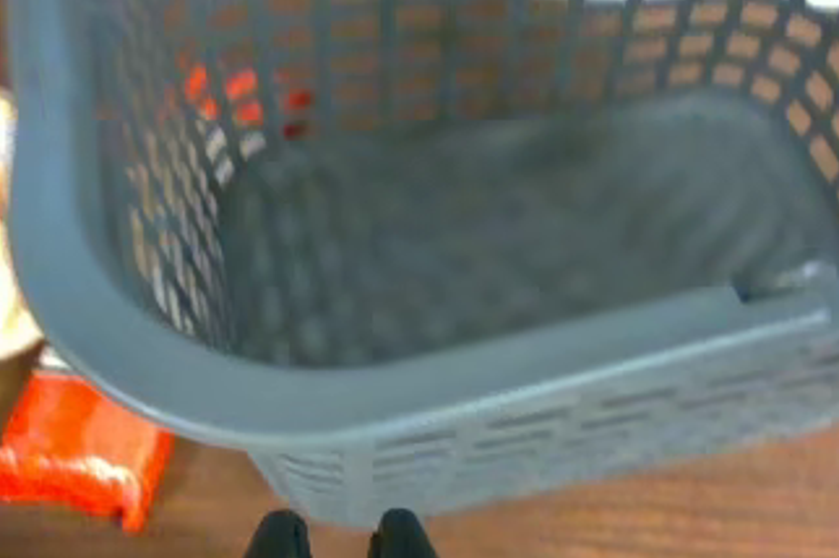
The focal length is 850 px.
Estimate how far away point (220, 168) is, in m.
0.485
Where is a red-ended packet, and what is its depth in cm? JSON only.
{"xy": [79, 455], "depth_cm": 41.7}
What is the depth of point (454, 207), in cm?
50.5
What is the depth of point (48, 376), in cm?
43.9
